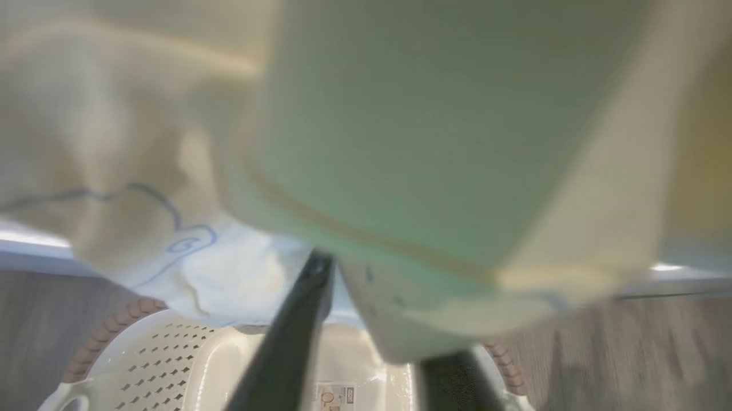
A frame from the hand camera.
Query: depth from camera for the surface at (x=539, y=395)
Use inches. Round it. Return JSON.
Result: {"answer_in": 13}
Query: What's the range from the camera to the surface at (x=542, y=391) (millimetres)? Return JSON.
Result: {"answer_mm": 345}
